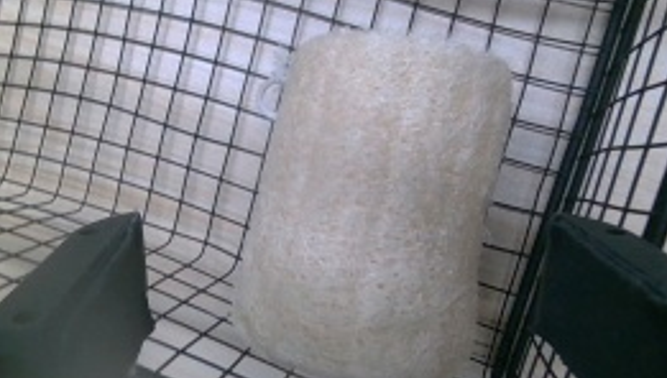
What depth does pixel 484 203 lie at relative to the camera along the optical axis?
13.3cm

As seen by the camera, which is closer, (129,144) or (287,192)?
(287,192)

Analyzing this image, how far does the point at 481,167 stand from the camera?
0.129 m

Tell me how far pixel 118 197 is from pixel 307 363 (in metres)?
0.120

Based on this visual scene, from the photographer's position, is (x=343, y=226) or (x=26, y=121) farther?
(x=26, y=121)

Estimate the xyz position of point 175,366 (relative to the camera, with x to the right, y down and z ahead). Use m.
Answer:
(-0.060, 0.067, 0.204)

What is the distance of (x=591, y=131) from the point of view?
0.170 meters

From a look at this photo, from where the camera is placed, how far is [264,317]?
0.421 feet

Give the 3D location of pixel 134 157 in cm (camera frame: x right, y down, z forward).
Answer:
(-7.6, -1.2, 20.6)

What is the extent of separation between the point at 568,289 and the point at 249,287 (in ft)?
0.240

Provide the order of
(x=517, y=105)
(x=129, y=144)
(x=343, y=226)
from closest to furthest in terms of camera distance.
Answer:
(x=343, y=226), (x=517, y=105), (x=129, y=144)

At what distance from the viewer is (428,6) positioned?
7.11 inches

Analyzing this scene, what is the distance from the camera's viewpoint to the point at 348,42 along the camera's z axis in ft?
0.422

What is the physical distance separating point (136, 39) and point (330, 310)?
0.451 ft

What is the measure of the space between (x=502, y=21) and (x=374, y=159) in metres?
0.082

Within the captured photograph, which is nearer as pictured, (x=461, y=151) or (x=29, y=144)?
(x=461, y=151)

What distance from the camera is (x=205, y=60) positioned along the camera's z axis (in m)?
0.198

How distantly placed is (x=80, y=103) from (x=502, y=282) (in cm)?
16.7

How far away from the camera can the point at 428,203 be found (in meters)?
0.123

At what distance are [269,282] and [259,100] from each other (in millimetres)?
85

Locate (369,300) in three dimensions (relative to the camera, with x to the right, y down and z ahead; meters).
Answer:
(0.008, 0.024, 0.121)

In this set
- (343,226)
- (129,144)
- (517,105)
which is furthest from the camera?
(129,144)

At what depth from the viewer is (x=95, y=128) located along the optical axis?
209 mm
